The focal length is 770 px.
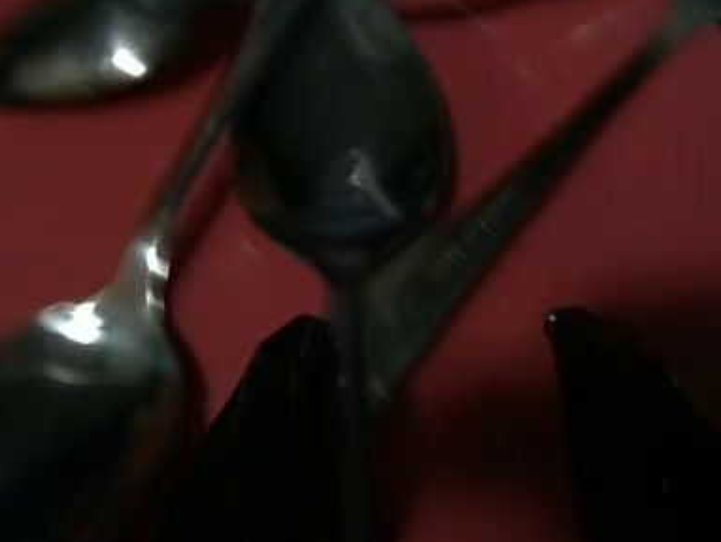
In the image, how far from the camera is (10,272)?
0.14 m

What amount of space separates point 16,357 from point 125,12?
0.217 feet

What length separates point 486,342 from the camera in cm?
11.9

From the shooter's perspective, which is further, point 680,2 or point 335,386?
point 680,2

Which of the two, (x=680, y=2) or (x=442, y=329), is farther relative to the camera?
(x=680, y=2)

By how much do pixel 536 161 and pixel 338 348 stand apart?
5.1 cm

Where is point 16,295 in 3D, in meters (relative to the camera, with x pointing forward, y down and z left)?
(0.132, 0.004, 0.058)

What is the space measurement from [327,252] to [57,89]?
61 mm

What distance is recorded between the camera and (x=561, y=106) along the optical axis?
14.4 centimetres

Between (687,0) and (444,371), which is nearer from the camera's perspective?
(444,371)

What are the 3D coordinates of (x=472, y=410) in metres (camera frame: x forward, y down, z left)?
(0.112, 0.020, -0.016)

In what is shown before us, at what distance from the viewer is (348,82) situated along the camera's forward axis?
0.13 m

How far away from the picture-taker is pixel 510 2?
0.519 ft

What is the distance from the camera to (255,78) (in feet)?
0.43

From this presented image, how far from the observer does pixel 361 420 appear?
0.363 feet

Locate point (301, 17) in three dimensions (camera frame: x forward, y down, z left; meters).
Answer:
(0.137, -0.046, 0.011)

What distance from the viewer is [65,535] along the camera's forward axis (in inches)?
3.87

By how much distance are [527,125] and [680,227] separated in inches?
1.30

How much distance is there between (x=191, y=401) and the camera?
11.9 cm

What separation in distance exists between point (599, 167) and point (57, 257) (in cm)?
9.6

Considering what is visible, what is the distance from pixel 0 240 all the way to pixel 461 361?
8.4cm
